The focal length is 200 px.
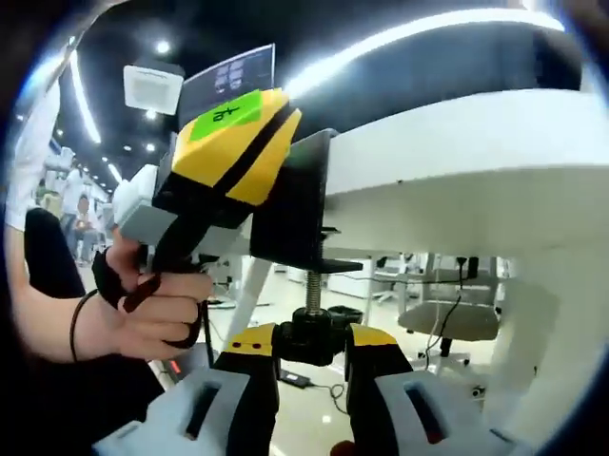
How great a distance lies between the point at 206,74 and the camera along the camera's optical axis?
71.4 cm

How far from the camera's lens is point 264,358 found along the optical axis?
6.9 cm

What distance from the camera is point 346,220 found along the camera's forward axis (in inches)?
3.92

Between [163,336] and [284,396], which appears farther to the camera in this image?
[284,396]

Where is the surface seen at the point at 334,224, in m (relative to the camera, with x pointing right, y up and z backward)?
(0.010, 0.002, -0.106)

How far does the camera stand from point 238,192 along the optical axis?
8.4 centimetres

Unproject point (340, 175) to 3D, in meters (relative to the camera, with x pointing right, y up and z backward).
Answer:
(0.009, 0.018, -0.068)

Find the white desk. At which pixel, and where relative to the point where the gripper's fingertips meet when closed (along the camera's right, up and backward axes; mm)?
(458,161), offset (26, 72, 88)

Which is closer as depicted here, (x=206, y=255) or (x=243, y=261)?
(x=206, y=255)

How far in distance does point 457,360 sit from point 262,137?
131.8cm

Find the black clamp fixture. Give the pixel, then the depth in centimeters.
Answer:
[289, 205], 8.0 centimeters

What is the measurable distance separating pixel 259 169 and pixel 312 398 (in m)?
1.041

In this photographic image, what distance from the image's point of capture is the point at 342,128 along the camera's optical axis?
10.903ft

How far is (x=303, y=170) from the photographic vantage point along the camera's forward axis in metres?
0.078

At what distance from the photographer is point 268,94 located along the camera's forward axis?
0.062 m

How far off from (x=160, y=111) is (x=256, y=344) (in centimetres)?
342.2

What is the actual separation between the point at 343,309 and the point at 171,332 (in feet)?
4.981

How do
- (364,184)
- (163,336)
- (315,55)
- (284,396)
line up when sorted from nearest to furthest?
(364,184), (163,336), (284,396), (315,55)

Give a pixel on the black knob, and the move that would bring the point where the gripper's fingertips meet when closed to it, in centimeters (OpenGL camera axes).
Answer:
[310,326], offset (-1.3, 0.8, 3.8)

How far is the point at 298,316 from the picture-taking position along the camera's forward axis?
92mm
